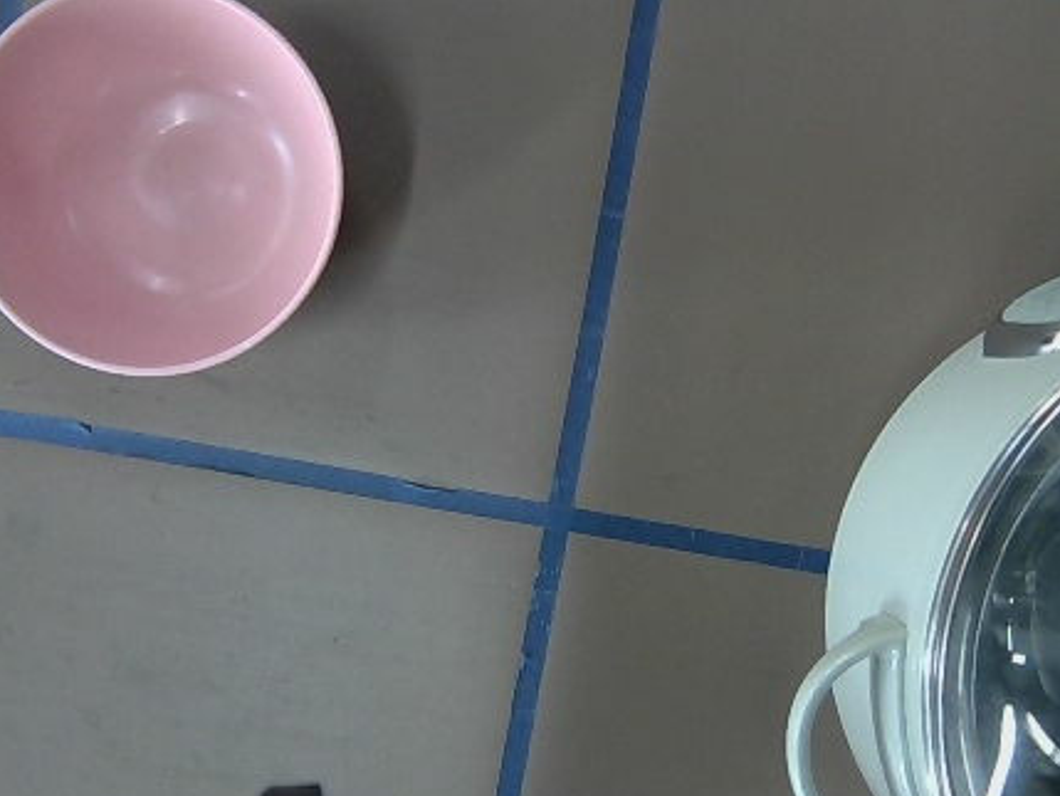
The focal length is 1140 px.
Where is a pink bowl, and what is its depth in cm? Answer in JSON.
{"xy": [147, 171], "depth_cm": 43.4}
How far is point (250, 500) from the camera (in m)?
0.46
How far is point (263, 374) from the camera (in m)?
0.45
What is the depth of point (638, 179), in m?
0.45
